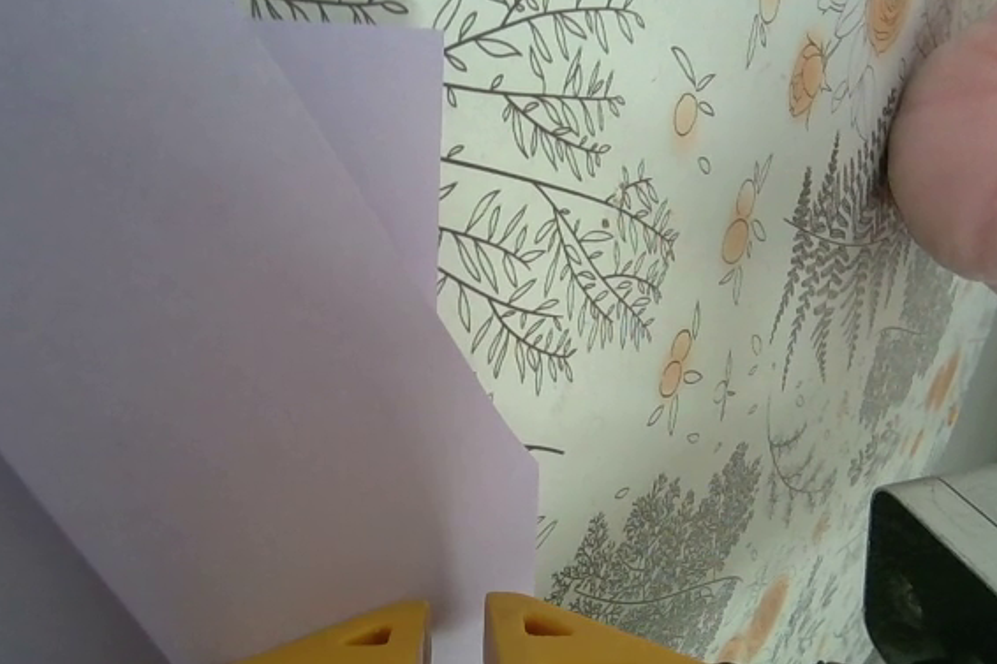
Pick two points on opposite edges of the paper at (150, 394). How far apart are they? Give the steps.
Physical size ≈ 4.5 cm
Endpoints: (21, 478), (388, 242)
Apparent size = √((388 - 21)² + (478 - 242)²) = 436 px
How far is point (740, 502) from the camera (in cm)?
22.3
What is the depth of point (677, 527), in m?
0.191
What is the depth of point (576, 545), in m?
0.152
